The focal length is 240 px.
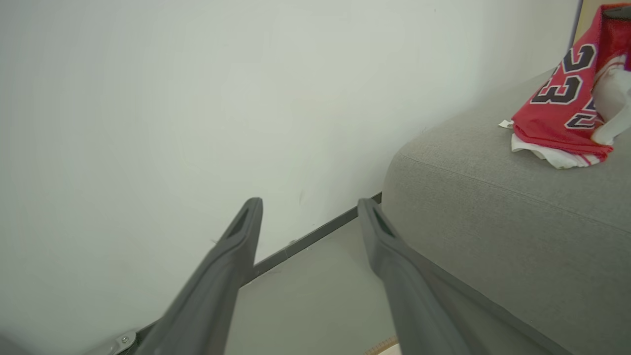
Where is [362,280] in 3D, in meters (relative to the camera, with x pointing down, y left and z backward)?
(0.268, -0.135, -0.696)

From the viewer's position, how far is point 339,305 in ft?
2.107

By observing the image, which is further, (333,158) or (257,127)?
(333,158)

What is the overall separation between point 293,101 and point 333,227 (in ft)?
1.519

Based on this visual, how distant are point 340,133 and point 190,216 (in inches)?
19.28

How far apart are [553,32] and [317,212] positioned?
61.06 inches

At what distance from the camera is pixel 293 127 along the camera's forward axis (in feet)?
2.188

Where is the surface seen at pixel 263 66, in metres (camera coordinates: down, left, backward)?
(-0.290, 0.124, -0.568)

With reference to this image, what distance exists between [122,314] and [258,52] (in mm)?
742

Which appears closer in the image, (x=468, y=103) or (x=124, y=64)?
(x=124, y=64)

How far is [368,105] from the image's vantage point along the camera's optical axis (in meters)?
0.764

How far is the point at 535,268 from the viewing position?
14.08 inches

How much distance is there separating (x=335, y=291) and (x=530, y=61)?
4.789 feet

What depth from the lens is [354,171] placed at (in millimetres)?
844

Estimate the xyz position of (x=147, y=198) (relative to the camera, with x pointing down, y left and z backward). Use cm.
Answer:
(2.5, 38.8, -54.4)

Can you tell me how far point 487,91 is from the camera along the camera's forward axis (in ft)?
3.484

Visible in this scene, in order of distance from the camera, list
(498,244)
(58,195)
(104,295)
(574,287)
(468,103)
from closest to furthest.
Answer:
(574,287)
(498,244)
(58,195)
(104,295)
(468,103)

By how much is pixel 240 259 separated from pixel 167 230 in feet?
2.035

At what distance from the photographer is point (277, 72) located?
589 millimetres

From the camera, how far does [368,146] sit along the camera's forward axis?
83.1 cm

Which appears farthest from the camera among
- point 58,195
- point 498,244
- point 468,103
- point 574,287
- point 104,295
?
point 468,103

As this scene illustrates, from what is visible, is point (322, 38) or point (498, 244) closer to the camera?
point (498, 244)

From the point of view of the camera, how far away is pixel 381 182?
3.053 ft
